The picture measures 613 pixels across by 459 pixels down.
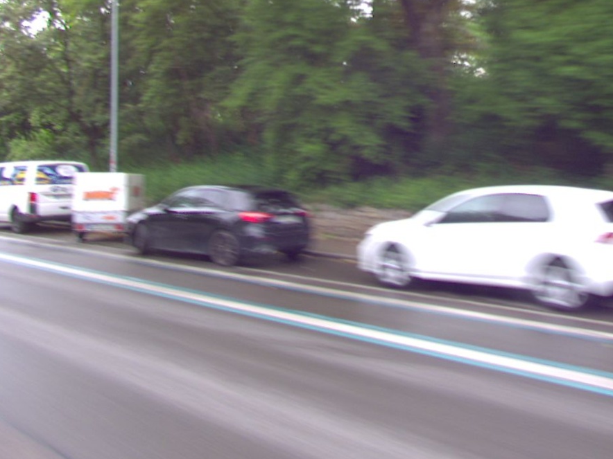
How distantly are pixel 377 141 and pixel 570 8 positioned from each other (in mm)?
6283

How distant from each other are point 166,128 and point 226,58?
3.85 metres

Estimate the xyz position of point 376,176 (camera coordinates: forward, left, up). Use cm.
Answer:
(1879, -193, 142)

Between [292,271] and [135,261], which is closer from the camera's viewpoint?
[292,271]

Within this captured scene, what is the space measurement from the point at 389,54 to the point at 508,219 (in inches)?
376

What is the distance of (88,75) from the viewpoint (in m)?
26.8

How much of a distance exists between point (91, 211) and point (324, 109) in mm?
5981

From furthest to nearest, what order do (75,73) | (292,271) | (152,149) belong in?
(75,73)
(152,149)
(292,271)

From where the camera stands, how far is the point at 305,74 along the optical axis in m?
16.6

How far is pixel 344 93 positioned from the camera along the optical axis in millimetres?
16253

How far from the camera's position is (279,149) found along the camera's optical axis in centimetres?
1879

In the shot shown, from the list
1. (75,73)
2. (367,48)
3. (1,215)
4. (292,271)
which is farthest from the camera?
(75,73)

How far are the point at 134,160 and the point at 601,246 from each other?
19.8 m

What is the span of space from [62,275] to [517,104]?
8.49m

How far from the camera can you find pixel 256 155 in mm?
22555

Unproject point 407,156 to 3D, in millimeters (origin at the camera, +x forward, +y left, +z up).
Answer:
(17879, -2654, 1838)

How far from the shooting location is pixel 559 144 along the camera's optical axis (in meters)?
14.1

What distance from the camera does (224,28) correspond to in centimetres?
2327

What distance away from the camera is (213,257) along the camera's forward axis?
41.8 ft

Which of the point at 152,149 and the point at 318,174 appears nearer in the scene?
the point at 318,174

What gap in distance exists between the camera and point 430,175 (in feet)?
57.3

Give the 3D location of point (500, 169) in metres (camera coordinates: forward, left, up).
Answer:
(14.85, -4.29, 1.27)

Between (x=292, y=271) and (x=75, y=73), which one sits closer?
(x=292, y=271)
